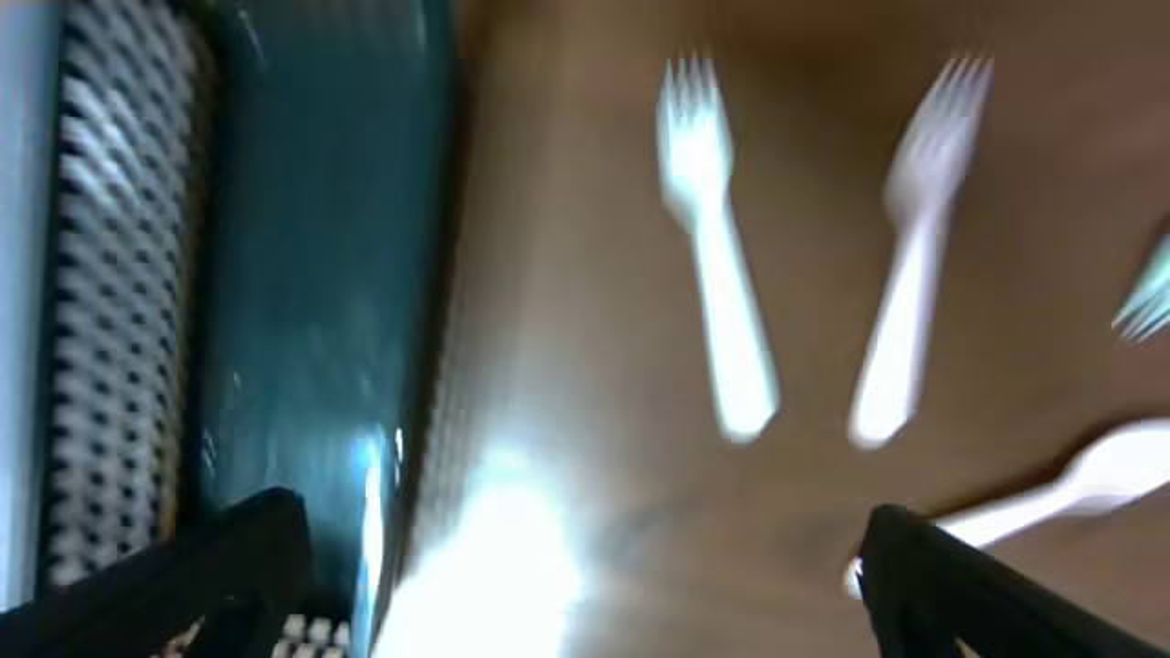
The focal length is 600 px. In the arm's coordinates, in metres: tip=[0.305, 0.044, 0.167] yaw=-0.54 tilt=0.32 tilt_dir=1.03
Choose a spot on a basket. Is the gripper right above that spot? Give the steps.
Basket: at (331, 275)
Where the gripper would land: (581, 357)
Offset right in the picture ~ -0.113 m
Offset up in the picture ~ 0.038 m
Picture right, in the arm's axes = (cos(yaw), sin(yaw)) = (cos(-0.54), sin(-0.54)) = (0.858, -0.514)
Picture up, in the arm's axes = (-sin(yaw), cos(yaw)) = (0.514, 0.858)
Move = offset right * picture right + offset up * picture up = -0.113 * (0.858, -0.514) + 0.038 * (0.514, 0.858) = (-0.077, 0.091) m
Target = tip + move = (0.305, 0.044) + (-0.077, 0.091) = (0.228, 0.135) m
Length of the move = sqrt((-0.077)**2 + 0.091**2) = 0.119 m
Lined up (within 0.02 m)? 0.119 >= 0.02, so no
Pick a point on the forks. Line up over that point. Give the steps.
Forks: at (713, 275)
Where the gripper would land: (581, 357)
Offset right in the picture ~ 0.061 m
Offset up in the picture ~ 0.039 m
Picture right, in the arm's axes = (cos(yaw), sin(yaw)) = (cos(-0.54), sin(-0.54)) = (0.858, -0.514)
Picture up, in the arm's axes = (-sin(yaw), cos(yaw)) = (0.514, 0.858)
Move = offset right * picture right + offset up * picture up = 0.061 * (0.858, -0.514) + 0.039 * (0.514, 0.858) = (0.072, 0.002) m
Target = tip + move = (0.305, 0.044) + (0.072, 0.002) = (0.377, 0.046) m
Length of the move = sqrt(0.072**2 + 0.002**2) = 0.072 m
Lined up already (within 0.02 m)? 0.072 >= 0.02, so no
